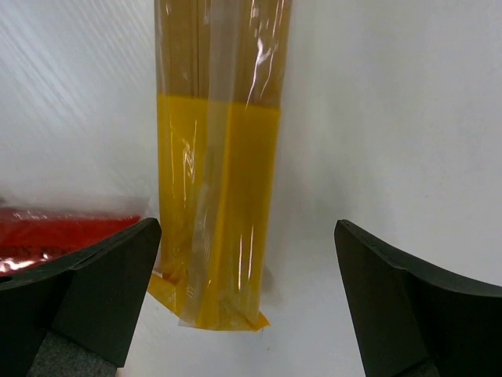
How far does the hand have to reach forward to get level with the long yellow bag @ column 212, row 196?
1.5 cm
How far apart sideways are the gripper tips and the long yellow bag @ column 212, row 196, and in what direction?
left: 1.7 cm
